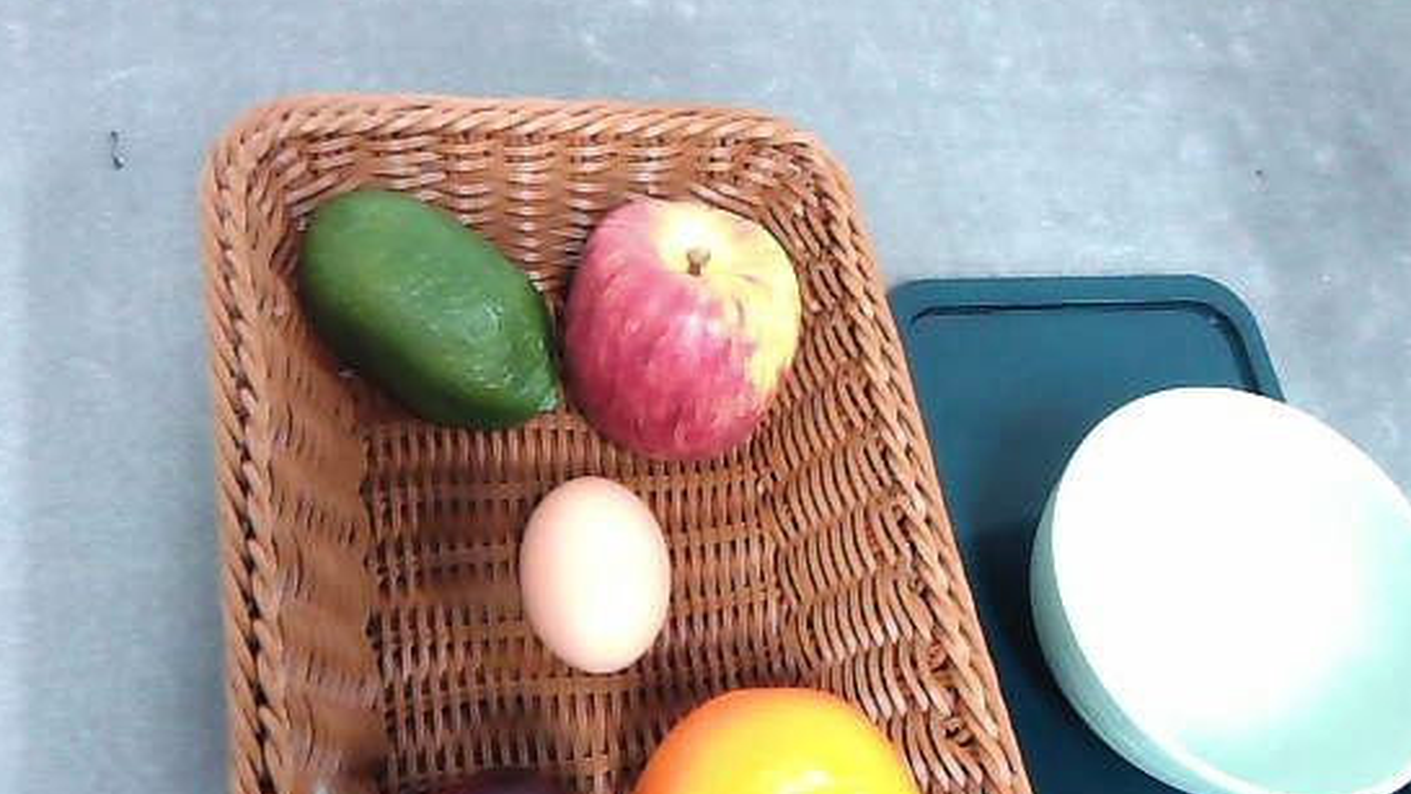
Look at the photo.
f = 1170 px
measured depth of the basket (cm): 34
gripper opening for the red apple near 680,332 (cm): 7
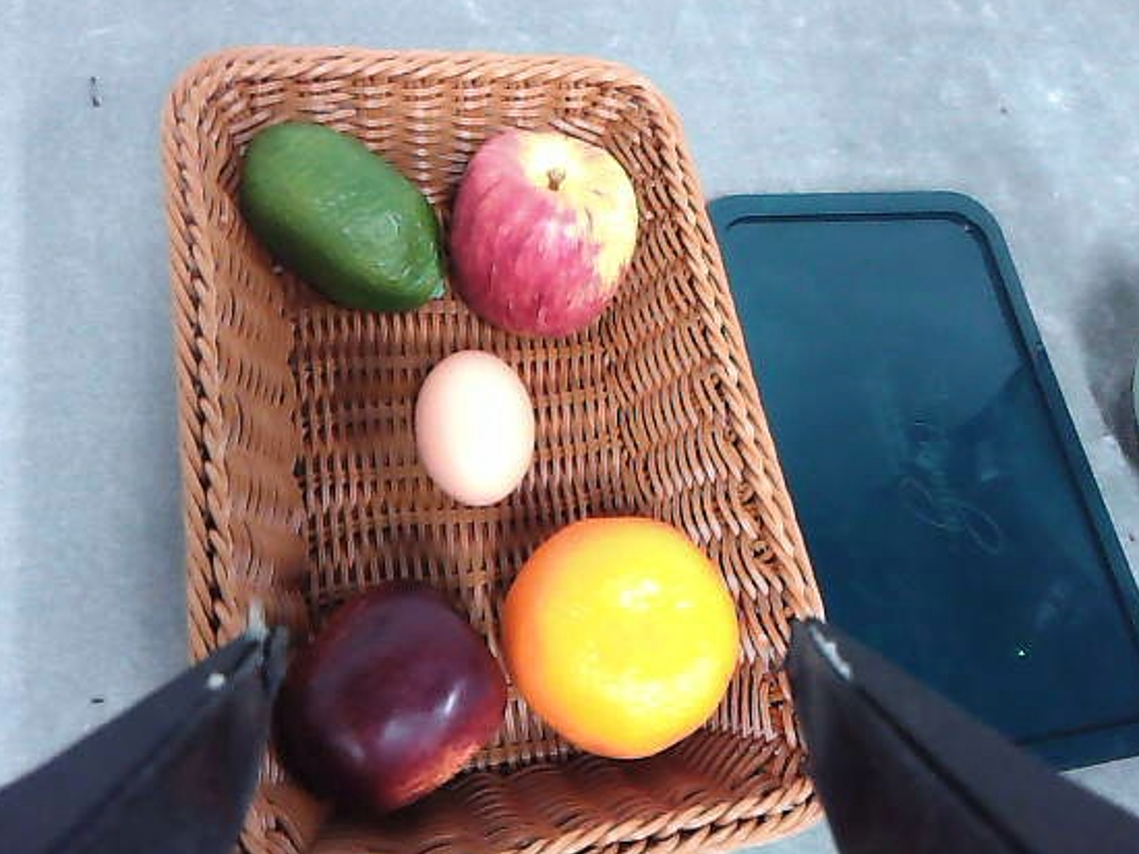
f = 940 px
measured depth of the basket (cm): 34
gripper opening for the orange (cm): 7
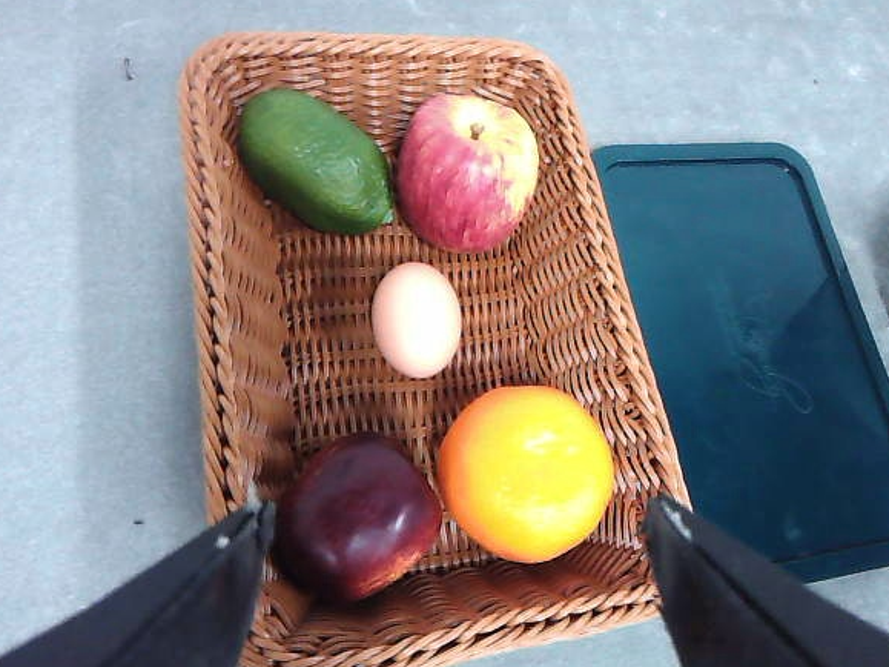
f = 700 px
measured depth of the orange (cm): 29
